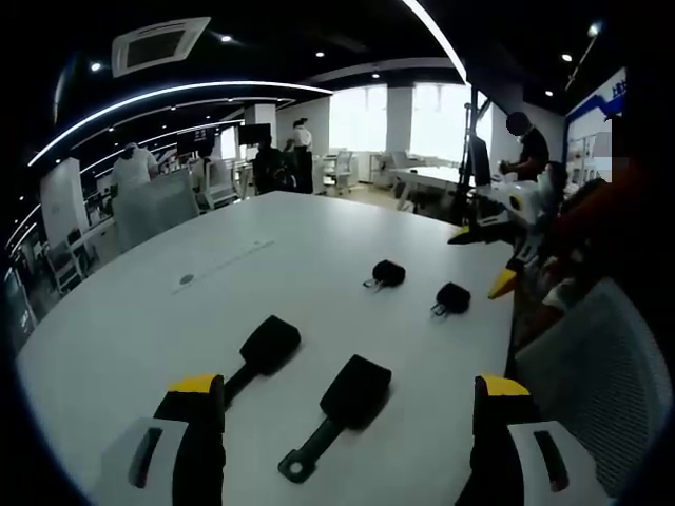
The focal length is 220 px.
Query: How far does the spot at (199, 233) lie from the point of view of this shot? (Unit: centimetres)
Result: 64.2
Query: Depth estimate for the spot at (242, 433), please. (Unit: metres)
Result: 0.169
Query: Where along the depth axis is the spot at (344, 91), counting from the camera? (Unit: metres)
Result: 3.950
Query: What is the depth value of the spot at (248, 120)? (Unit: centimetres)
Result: 446.2
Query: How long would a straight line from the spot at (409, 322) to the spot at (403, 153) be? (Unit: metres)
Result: 2.631
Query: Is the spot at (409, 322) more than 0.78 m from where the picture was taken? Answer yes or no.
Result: no
